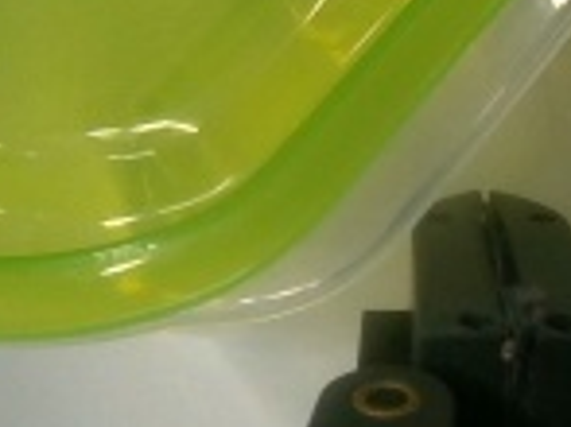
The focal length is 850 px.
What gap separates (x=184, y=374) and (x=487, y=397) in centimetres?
7.1

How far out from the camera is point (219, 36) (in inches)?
5.74

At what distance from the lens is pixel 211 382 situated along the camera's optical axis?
0.439ft

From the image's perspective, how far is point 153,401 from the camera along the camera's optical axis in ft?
0.448

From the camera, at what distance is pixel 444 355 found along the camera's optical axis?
76mm

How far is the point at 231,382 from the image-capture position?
0.132 m

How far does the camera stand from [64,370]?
0.146m

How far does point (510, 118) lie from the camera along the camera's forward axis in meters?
0.120

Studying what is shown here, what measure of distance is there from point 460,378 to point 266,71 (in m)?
0.076

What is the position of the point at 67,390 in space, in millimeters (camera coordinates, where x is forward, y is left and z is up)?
(144, 35, -29)

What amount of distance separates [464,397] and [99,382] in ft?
0.268

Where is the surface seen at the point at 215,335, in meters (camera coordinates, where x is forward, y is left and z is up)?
(0.137, 0.011, -0.020)

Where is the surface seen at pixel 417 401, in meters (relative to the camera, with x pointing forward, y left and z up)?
(0.070, -0.011, -0.016)

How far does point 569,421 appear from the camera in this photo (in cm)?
7.3

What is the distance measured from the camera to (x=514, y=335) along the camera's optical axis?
75 mm

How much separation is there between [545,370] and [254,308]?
63 millimetres
